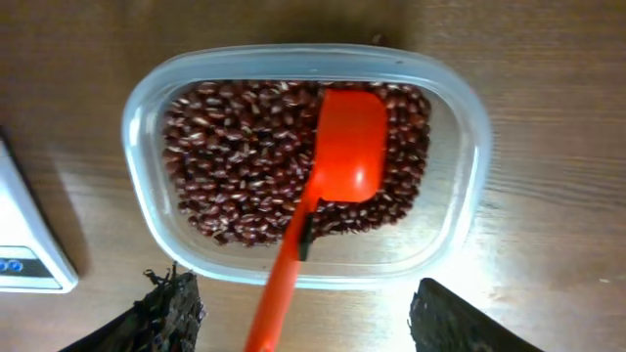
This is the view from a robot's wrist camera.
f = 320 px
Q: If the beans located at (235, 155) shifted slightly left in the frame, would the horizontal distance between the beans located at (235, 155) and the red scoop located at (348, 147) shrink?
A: no
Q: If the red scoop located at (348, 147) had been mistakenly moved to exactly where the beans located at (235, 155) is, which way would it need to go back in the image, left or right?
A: right
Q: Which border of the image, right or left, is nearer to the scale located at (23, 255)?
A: left
